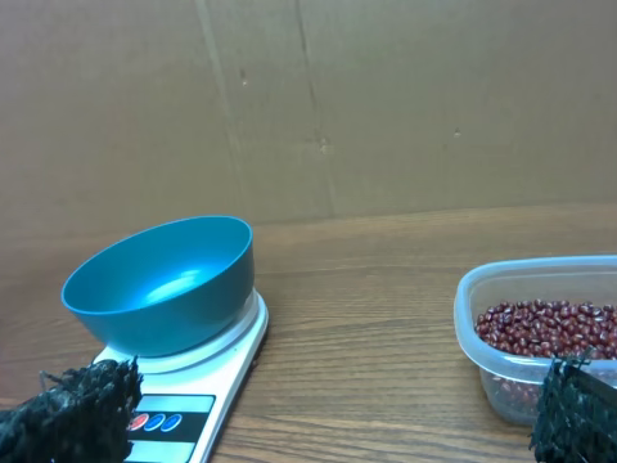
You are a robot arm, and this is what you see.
**how far left or right do the fingers have to go to be in line with the bowl at [142, 309]
A) 14.7 cm left B) 14.7 cm right**
A

**The white scale at [196, 378], relative to the gripper: left side or right side?
A) right B) left**
B

**Quick one: depth of the bowl at [142, 309]?
A) 30.3 cm B) 15.3 cm C) 7.7 cm D) 3.9 cm**
A

**How far should I advance the hand so its fingertips are level with the white scale at [196, 378]?
A) 18.7 cm B) 32.2 cm**
A

